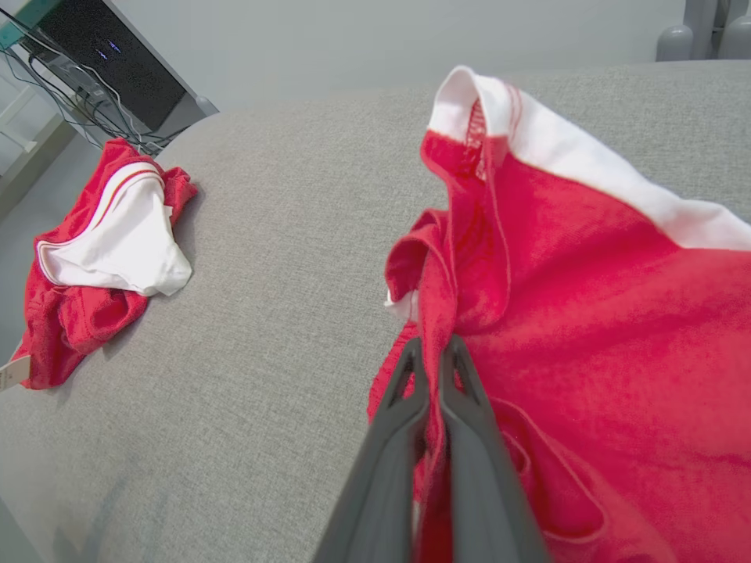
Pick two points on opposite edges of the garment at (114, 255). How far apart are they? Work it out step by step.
True size: about 22.0 cm
Endpoints: (29, 370), (179, 168)
Apparent size = sqrt((179 - 29)^2 + (370 - 168)^2) = 252 px
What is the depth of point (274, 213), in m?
0.314
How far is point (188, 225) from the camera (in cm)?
36.0
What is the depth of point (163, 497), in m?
0.234
